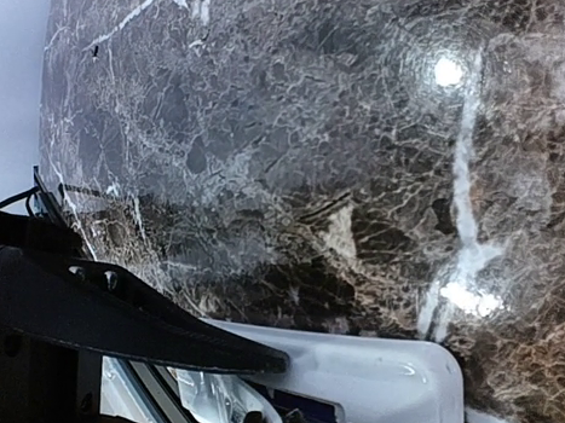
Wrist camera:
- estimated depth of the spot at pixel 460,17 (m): 0.083
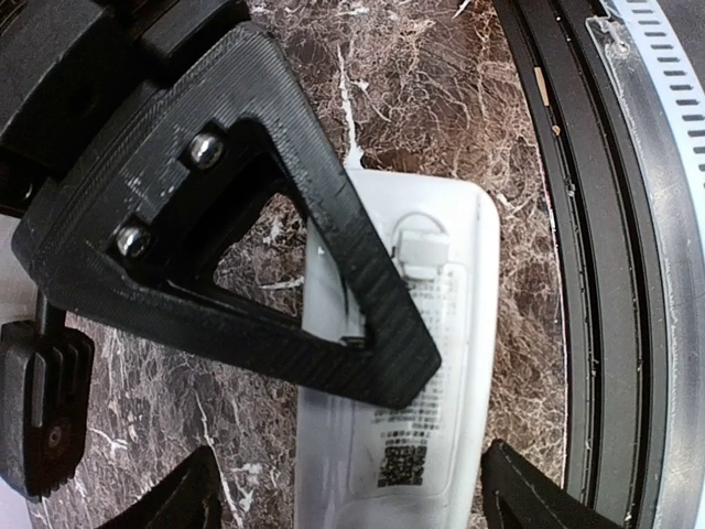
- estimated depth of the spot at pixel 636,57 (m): 0.162
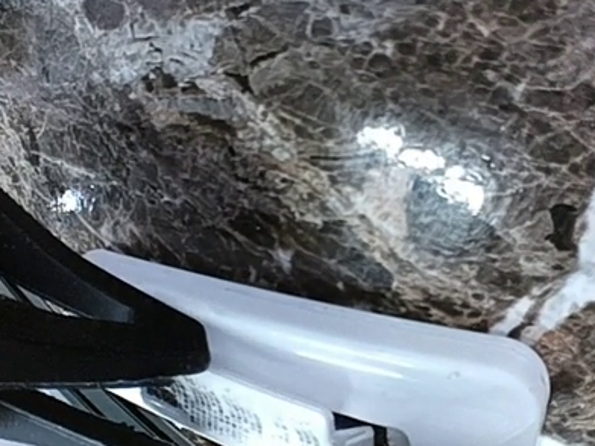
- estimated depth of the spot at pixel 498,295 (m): 0.091
